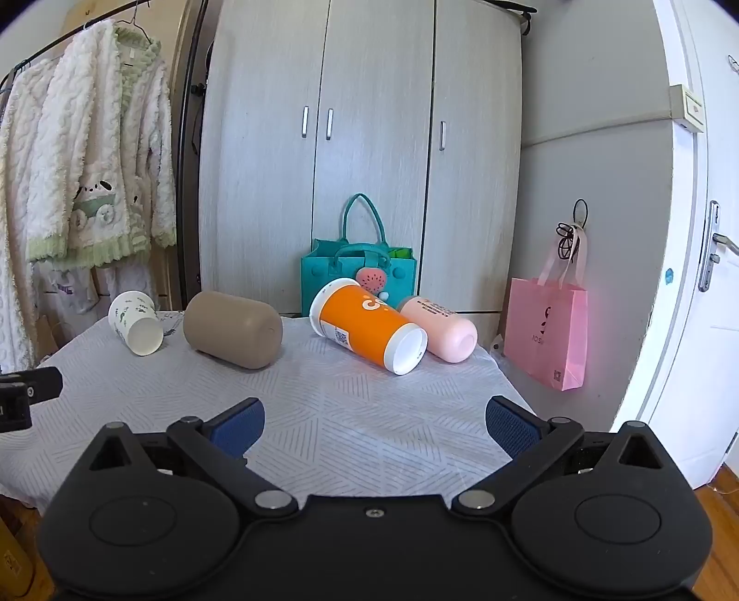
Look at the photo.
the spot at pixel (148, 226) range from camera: 80.2 centimeters
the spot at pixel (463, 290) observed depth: 116.2 centimeters
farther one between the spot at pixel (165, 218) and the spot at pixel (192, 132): the spot at pixel (192, 132)
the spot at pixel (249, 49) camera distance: 74.0 centimeters
